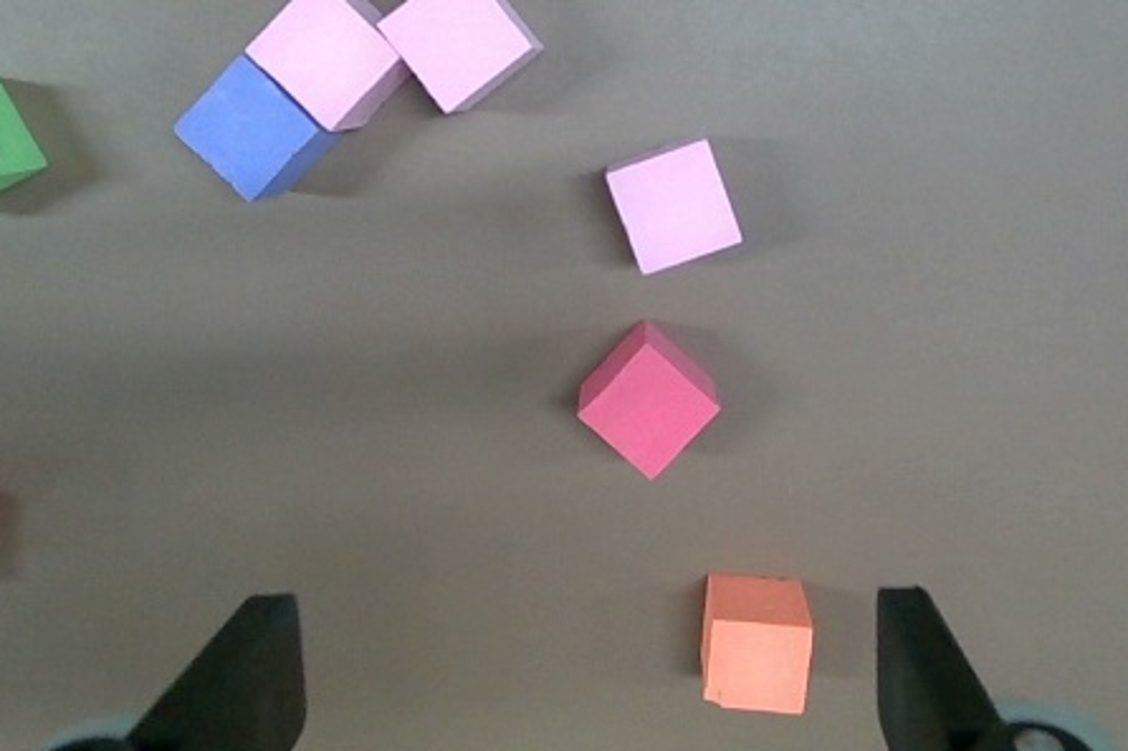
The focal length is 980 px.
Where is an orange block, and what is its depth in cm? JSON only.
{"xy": [757, 643], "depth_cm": 59.0}
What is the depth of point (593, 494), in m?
0.632
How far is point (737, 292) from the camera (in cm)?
60.8
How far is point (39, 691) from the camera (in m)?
0.656
